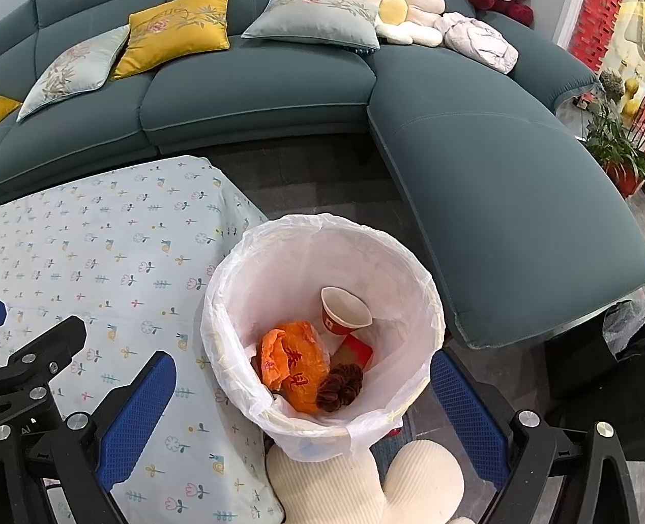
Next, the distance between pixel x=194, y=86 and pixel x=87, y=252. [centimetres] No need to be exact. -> 62 cm
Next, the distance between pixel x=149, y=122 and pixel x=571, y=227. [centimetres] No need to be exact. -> 110 cm
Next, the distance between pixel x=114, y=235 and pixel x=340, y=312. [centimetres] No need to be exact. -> 36 cm
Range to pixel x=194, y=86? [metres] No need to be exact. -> 0.74 m
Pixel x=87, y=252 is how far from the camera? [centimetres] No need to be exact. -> 37 cm
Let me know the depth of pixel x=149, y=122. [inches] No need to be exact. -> 30 in
